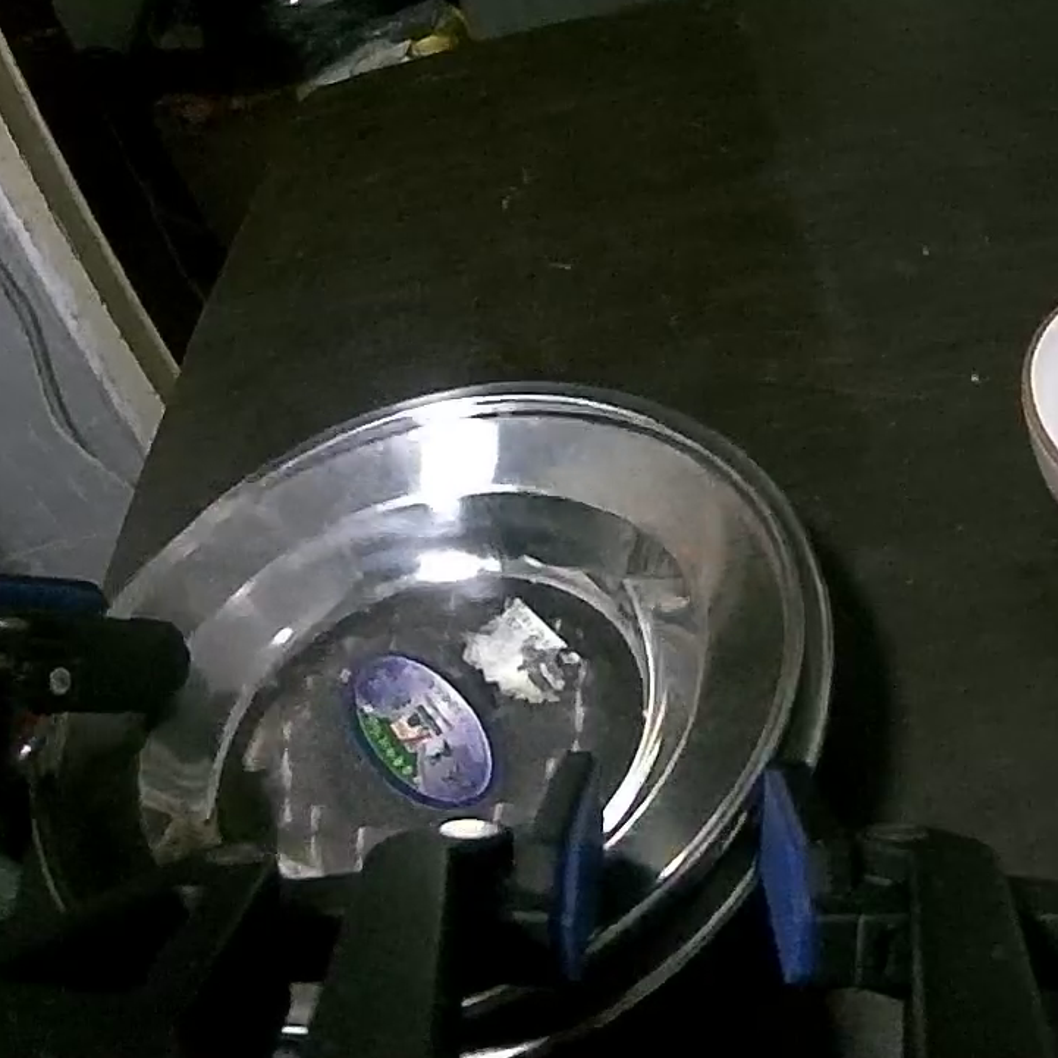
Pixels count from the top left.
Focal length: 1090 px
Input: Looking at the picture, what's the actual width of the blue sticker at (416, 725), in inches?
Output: 0.8 inches
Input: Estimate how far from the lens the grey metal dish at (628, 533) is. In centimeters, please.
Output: 21.7 centimeters
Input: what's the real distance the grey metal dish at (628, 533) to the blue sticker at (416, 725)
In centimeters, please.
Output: 5.7 centimeters
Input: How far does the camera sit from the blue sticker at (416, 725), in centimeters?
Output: 20.4 centimeters
